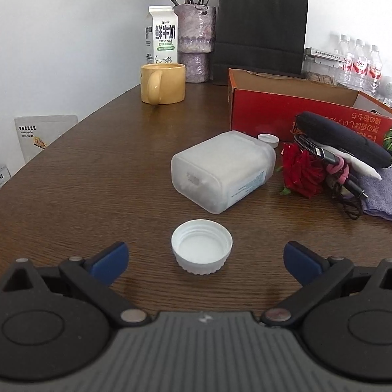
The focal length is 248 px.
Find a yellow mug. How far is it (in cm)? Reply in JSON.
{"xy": [162, 83], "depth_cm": 44.6}
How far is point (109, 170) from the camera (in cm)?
26.0
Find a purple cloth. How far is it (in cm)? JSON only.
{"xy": [390, 195], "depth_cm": 22.5}
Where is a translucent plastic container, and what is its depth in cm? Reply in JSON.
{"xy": [223, 169], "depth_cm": 20.2}
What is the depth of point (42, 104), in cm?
86.5
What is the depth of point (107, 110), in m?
0.444
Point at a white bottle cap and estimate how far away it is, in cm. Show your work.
Pixel: (201, 247)
Edges: (173, 232), (227, 259)
Size in pixels = √((227 − 173)² + (259 − 232)²) = 60 px
Real size ≈ 4.1 cm
Distance from the camera = focal length × real size / size in pixels = 248 × 4.1 / 60 = 16.9 cm
